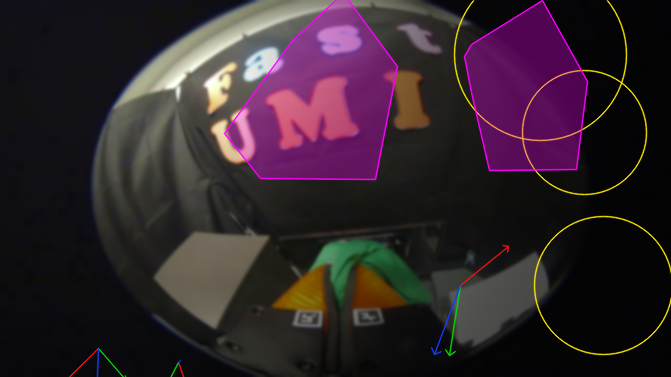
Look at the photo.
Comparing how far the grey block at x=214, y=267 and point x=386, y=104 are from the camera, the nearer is the grey block at x=214, y=267.
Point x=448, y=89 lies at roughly 0.51 m from the camera.
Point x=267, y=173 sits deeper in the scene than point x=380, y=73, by 0.36 m.
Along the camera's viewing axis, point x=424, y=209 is 0.86 m out.
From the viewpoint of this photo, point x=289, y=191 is 0.95 m away.
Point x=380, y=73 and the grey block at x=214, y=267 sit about 0.98 m from each other.
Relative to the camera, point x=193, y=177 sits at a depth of 0.85 m.
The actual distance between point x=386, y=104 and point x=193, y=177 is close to 1.25 m.
